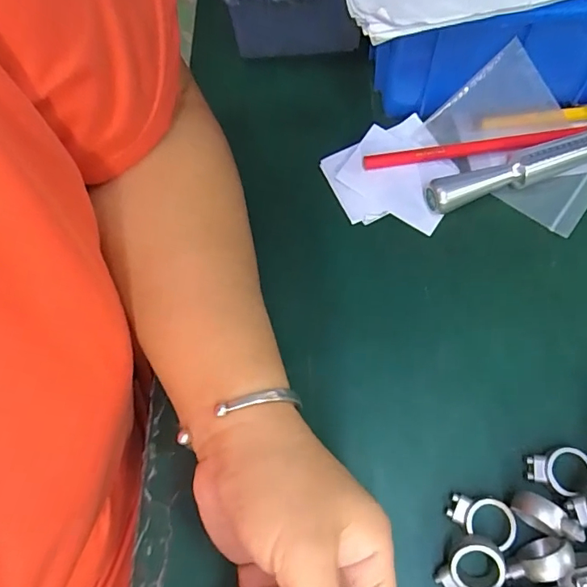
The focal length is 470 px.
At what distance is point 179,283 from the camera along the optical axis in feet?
0.740

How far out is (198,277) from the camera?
22.7cm

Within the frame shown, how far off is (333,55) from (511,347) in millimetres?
253

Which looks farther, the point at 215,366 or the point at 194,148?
the point at 194,148

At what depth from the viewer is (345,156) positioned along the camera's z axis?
0.319 meters

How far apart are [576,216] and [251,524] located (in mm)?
267

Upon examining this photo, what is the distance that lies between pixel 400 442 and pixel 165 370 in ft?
0.425

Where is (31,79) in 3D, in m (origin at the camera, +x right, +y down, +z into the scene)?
(-0.084, -0.069, 0.166)

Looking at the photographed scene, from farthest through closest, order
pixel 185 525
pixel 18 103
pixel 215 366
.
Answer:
pixel 185 525 > pixel 215 366 > pixel 18 103

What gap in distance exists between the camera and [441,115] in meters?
0.304

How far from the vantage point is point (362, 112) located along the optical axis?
0.332 m

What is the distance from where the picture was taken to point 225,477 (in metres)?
0.190

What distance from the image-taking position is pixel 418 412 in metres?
0.254

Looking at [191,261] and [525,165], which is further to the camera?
[525,165]

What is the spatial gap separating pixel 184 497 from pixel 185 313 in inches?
4.03

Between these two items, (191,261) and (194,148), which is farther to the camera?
(194,148)

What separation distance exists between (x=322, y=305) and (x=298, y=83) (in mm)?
176

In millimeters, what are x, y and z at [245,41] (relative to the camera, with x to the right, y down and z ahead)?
(-33, -185, 359)

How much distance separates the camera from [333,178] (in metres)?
0.314

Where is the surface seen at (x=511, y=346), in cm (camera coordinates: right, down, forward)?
(13.1, 3.2, 26.5)

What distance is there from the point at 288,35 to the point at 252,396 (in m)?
0.272

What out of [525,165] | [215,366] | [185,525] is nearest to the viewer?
[215,366]

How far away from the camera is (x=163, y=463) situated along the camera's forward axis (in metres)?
0.256
